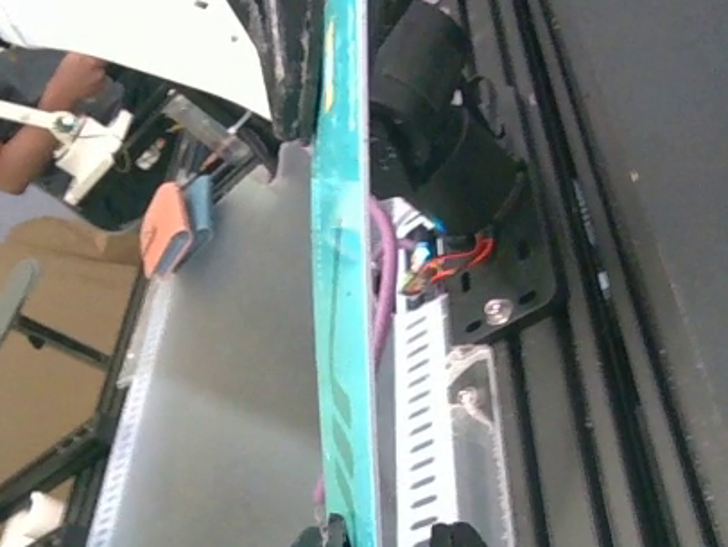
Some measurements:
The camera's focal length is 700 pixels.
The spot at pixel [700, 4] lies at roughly 41.2 cm from the camera.
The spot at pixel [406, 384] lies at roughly 41.6 cm from the camera.
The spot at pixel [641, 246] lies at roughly 35.0 cm from the camera.
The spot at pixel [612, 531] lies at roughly 28.0 cm from the camera.
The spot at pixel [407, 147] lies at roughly 35.9 cm from the camera.
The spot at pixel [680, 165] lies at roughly 36.0 cm from the camera.
